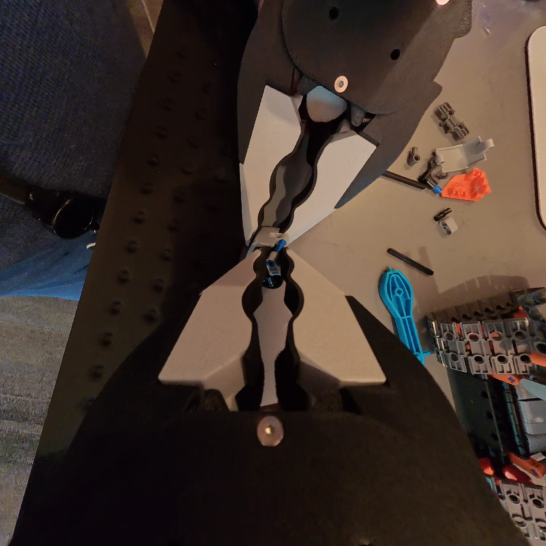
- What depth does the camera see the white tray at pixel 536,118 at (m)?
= 0.235
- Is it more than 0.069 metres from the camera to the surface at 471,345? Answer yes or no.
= yes
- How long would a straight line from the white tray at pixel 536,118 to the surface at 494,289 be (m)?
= 0.185
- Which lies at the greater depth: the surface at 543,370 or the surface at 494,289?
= surface at 494,289
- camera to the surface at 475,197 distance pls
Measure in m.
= 0.216
